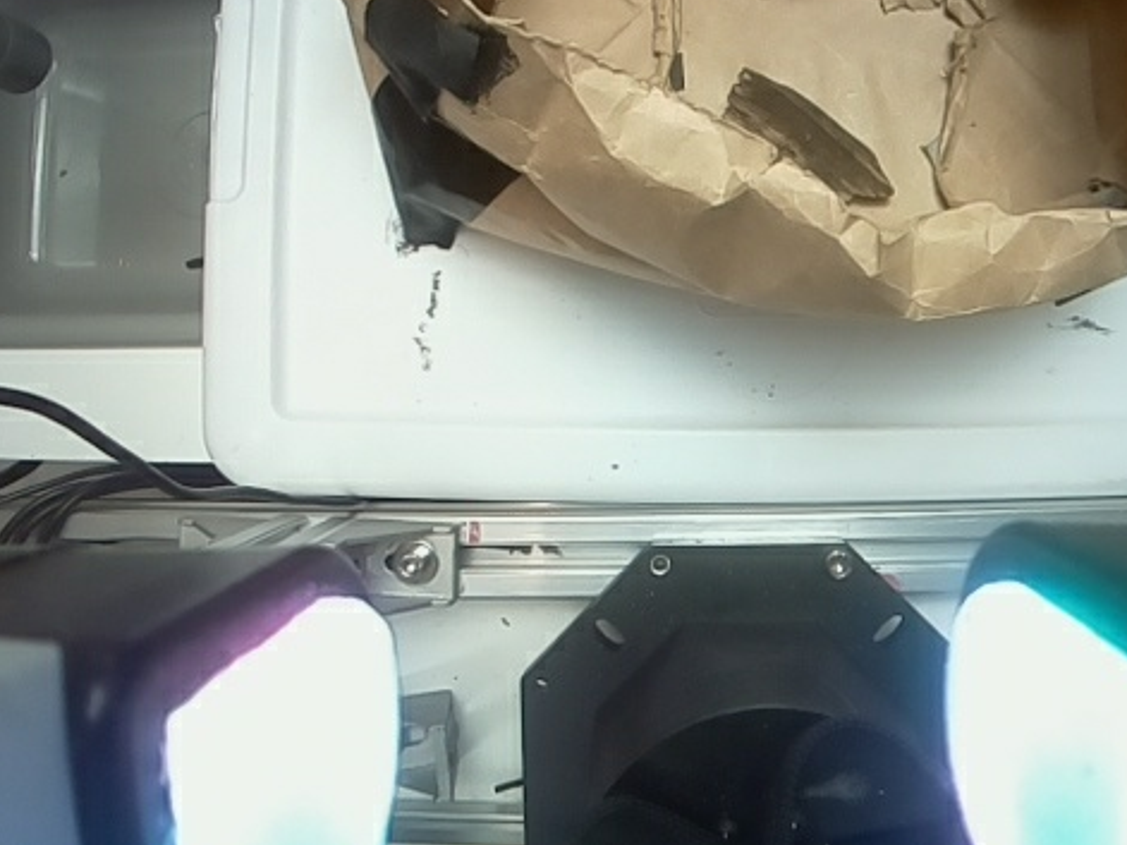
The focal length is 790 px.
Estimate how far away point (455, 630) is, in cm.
28.3
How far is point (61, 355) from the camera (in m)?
0.302
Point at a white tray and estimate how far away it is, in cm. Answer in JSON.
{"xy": [750, 379], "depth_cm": 28.6}
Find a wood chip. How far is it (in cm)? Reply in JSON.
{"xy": [807, 130], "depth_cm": 27.7}
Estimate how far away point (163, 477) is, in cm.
29.5
